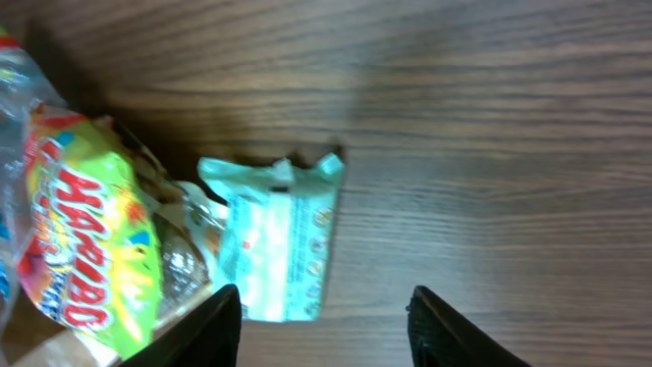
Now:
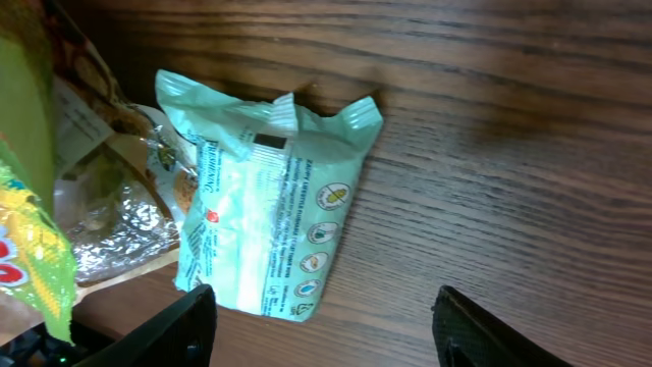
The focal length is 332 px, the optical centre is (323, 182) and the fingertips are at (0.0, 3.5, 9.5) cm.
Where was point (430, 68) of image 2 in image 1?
[365, 133]
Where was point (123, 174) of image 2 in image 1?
[166, 234]
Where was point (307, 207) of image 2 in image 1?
[308, 227]
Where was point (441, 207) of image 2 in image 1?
[390, 214]
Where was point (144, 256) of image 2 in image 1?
[182, 296]
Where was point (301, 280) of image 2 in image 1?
[309, 283]
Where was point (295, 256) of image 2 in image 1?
[304, 264]
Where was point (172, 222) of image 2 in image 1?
[204, 264]
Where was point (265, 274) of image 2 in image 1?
[284, 283]
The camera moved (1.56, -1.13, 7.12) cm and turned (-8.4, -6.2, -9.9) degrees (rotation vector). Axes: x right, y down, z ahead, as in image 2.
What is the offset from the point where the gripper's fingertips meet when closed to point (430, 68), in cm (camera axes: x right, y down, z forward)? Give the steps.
In image 1: (365, 133)
Lens distortion: small
Corrected for the turn = (365, 133) rotated by (8.4, 6.2, 9.9) degrees = (417, 92)
Parallax in y = 92 - 68 = 24 px
Pixels from centre = 92 - 182 = -90 px
Depth = (focal length * move down - pixels from centre * move ahead) / parallax = (332 * (-1.13) - (-90) * 7.12) / 24 = (-375.16 - (-640.8)) / 24 = 265.64 / 24 = 11.1 cm
Right of the camera = (x - centre x) * depth / focal length = (430 - 323) * 11.1 / 332 = 3.6 cm
Down from the camera = (y - centre y) * depth / focal length = (68 - 182) * 11.1 / 332 = -3.8 cm
From the fingertips = (right, down, depth) - fingertips = (3.6, -3.8, 11.1) - (0.0, 3.5, 9.5) = (3.6, -7.3, 1.6) cm
Would closing now pinch that exact spot? no
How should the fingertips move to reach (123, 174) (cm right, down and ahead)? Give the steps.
In image 1: (166, 234)
Lens distortion: small
Corrected for the turn = (166, 234) rotated by (8.4, 6.2, 9.9) degrees = (207, 161)
Parallax in x = 207 - 123 = 84 px
Pixels from centre = 207 - 323 = -116 px
Depth = (focal length * move right - pixels from centre * move ahead) / parallax = (332 * 1.56 - (-116) * 7.12) / 84 = (517.92 - (-825.92)) / 84 = 1343.84 / 84 = 16.0 cm
Right of the camera = (x - centre x) * depth / focal length = (123 - 323) * 16.0 / 332 = -9.6 cm
Down from the camera = (y - centre y) * depth / focal length = (174 - 182) * 16.0 / 332 = -0.4 cm
From the fingertips = (right, down, depth) - fingertips = (-9.6, -0.4, 16.0) - (0.0, 3.5, 9.5) = (-9.6, -3.9, 6.5) cm
Would closing now pinch that exact spot? no
